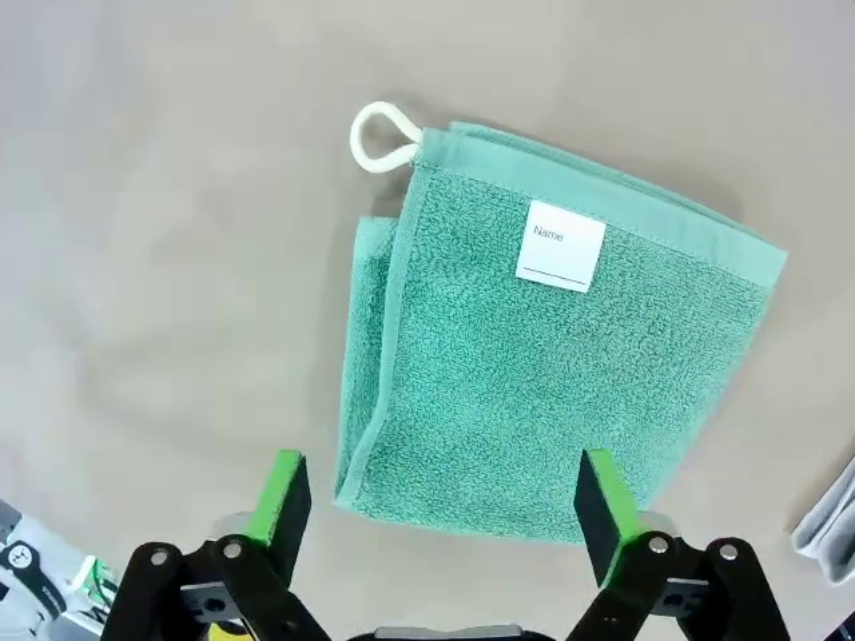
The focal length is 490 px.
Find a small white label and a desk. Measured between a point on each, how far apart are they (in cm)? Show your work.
Small white label: at (560, 246), depth ≈ 18.8 cm
Desk: at (175, 241), depth ≈ 22.3 cm
Difference in the image plane ≈ 18.2 cm
Depth difference = 22.3 - 18.8 = 3.5 cm
Straight-line distance = sqrt(difference in the image plane^2 + depth difference^2) = sqrt(18.2^2 + 3.5^2) = 18.5 cm
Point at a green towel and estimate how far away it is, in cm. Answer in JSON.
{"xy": [561, 362], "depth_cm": 20.6}
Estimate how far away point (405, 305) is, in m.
0.200
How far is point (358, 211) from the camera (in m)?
0.211
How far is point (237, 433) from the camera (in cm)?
26.6
